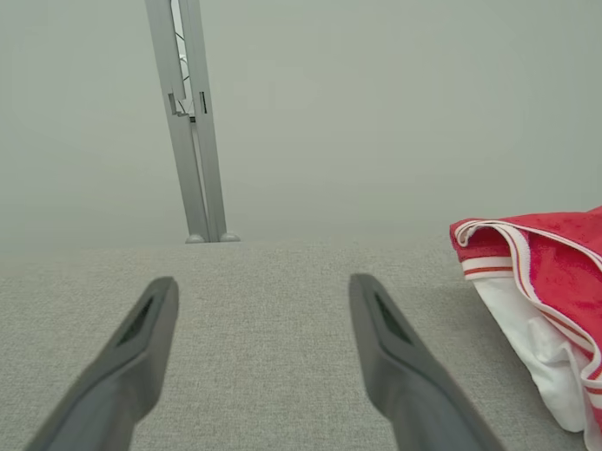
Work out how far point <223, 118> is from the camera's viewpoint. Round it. 0.73 m
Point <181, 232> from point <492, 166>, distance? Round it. 0.57 m
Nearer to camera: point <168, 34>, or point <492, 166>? point <168, 34>
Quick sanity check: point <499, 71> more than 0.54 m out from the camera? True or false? true
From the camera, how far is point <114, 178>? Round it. 0.77 m
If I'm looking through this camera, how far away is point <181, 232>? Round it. 0.82 m
